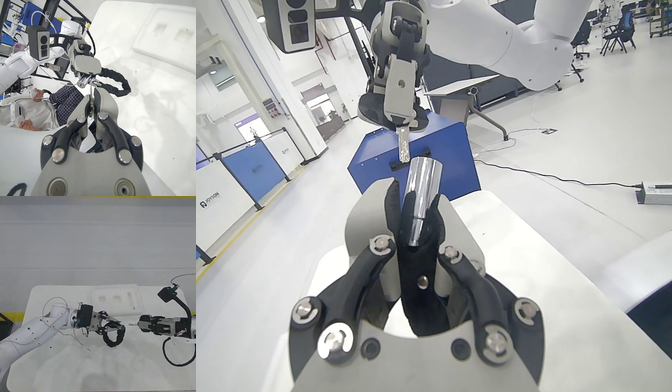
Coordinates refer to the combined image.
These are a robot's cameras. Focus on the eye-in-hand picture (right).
The direct distance between the point at (451, 358) and the shiny metal cylinder seen at (419, 204) works out to 2.8 in.
Between the point at (577, 185) and the point at (294, 49), the distance is 69.6 in.
The shiny metal cylinder seen at (419, 204) appears at a camera distance of 4.4 in.
